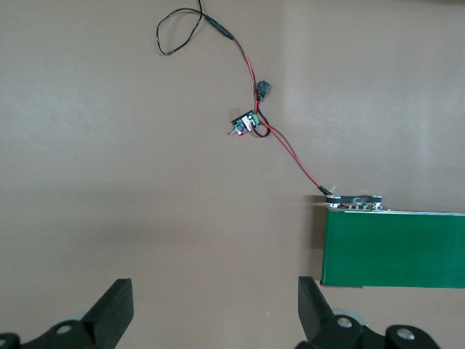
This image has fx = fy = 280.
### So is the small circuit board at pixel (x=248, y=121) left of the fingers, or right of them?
Pretty sure it's right.

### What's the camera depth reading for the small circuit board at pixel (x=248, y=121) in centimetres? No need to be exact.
57 centimeters from the camera.

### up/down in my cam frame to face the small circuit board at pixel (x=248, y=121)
Go up.

